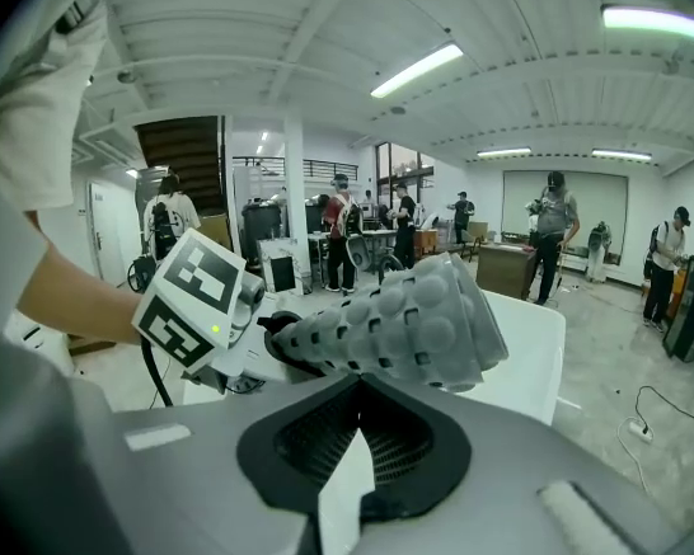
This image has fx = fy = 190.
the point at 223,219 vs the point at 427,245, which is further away The point at 427,245
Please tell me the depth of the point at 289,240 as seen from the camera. 7.5 feet
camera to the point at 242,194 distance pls 10.5 feet
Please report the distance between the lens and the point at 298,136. 7.9 feet
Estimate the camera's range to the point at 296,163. 8.2 feet
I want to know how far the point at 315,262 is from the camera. 10.4 feet
